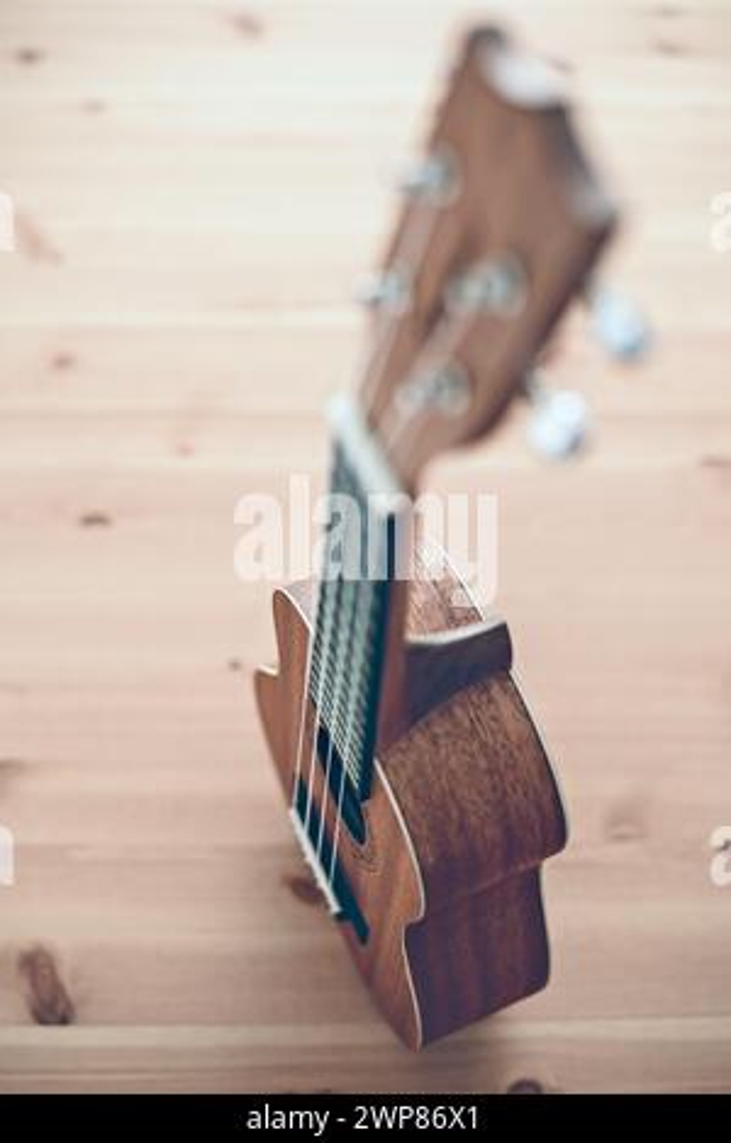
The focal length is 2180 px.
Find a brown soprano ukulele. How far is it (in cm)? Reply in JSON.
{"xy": [403, 644], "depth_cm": 68.2}
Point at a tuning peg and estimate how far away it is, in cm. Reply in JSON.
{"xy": [556, 420], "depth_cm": 56.3}
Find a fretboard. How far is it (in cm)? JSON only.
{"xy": [354, 595], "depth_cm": 68.6}
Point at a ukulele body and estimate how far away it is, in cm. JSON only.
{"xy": [437, 820], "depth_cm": 72.9}
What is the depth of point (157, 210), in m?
1.065
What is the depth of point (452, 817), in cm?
73.0
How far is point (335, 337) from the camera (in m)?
1.023
